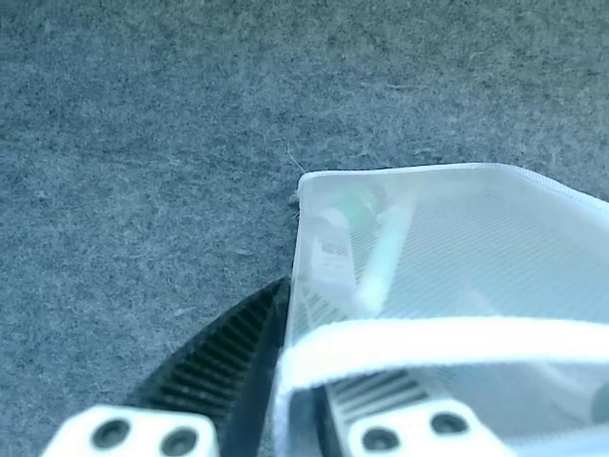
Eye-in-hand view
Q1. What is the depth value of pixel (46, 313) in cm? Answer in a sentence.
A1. Relative to the camera, pixel (46, 313) sits at a depth of 26.5 cm.

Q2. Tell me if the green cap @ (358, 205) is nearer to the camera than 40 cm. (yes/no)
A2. Yes

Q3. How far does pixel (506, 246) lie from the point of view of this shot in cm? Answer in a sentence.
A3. Relative to the camera, pixel (506, 246) sits at a depth of 24.0 cm.

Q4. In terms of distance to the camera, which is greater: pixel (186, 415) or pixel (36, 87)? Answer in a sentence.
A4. Of pixel (186, 415) and pixel (36, 87), the camera is farther from pixel (36, 87).

